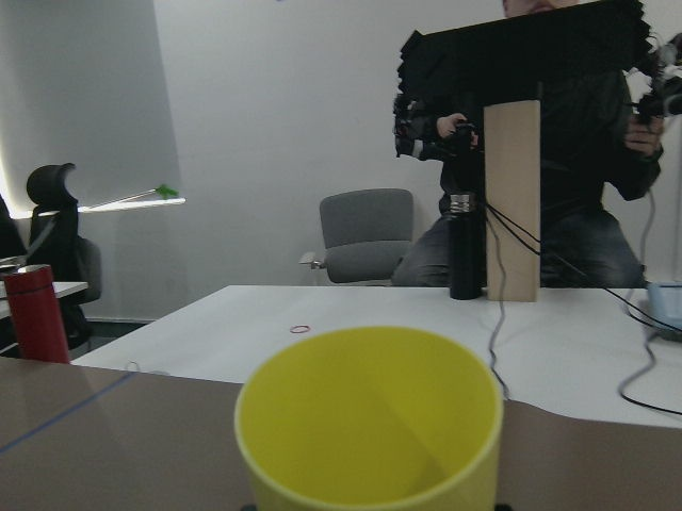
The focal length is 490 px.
**Question:** What's the camera-distance offset of the spot at pixel (401, 366) beyond the spot at pixel (254, 465), in centimetres? Reply in plain English.
**Answer:** The gap is 4.7 centimetres.

**Question:** What is the distance between the camera and the spot at pixel (61, 377), in centimetres? Reply in plain English.
**Answer:** It's 58.0 centimetres away.

**Question:** I need the actual distance from the spot at pixel (493, 443) to the spot at pixel (254, 465), not the on-screen one. Give it in centimetres. Reply in plain English.
**Answer:** 5.8 centimetres or so.

**Question:** At what distance from the camera does the spot at pixel (493, 443) appear, in centimetres? Reply in plain English.
**Answer:** Roughly 11.9 centimetres from the viewpoint.

**Question:** In this picture, how far from the camera is the spot at pixel (424, 421), in centimetres? Reply in plain English.
**Answer:** Roughly 16.2 centimetres from the viewpoint.

**Question:** what is distance of the spot at pixel (304, 360) to the camera
Give it in centimetres. Reply in plain English.
**Answer:** 16.4 centimetres or so.

**Question:** What's the z-distance of the spot at pixel (529, 146) from the camera, in centimetres? Reply in plain English.
**Answer:** Depth: 88.1 centimetres.

